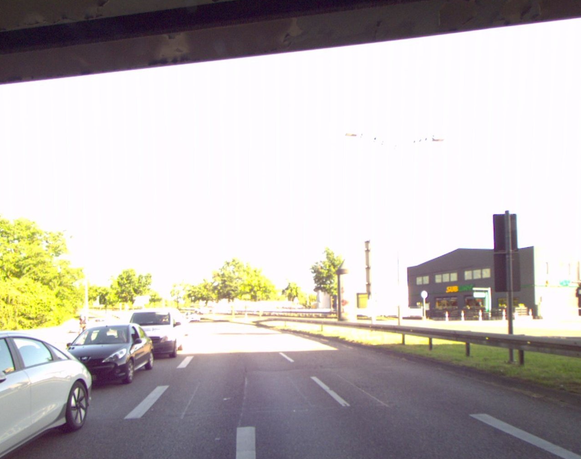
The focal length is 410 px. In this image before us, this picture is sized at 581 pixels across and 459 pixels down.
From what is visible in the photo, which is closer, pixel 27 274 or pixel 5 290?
pixel 5 290

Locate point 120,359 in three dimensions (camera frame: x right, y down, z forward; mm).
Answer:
(-3836, 2910, 8790)

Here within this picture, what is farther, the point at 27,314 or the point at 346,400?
the point at 27,314

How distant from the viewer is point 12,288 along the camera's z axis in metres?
41.6

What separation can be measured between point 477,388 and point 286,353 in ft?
28.0

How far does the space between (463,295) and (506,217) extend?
4330cm

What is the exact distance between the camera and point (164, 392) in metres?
8.32

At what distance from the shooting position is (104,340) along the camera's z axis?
1052 centimetres

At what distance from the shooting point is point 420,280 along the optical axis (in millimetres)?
56134

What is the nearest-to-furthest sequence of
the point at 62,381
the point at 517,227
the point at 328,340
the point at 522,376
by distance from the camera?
1. the point at 62,381
2. the point at 522,376
3. the point at 517,227
4. the point at 328,340

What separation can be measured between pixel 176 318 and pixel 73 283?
4493 centimetres

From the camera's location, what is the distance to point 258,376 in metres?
9.99

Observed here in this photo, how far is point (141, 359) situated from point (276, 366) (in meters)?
3.86

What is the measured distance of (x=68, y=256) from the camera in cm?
5733

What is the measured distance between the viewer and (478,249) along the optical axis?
48.7 meters

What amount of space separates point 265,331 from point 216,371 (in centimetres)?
1992

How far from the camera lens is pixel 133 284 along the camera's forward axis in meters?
52.8

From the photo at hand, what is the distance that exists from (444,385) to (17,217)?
6455 centimetres

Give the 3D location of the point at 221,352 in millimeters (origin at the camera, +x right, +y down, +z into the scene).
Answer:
(-2962, 5212, 16884)

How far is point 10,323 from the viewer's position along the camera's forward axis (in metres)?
40.3

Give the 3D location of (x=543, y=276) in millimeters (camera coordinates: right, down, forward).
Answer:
(25094, 4961, 42585)

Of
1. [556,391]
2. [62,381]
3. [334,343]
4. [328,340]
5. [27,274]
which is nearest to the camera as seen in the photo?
[62,381]

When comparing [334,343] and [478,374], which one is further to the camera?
[334,343]
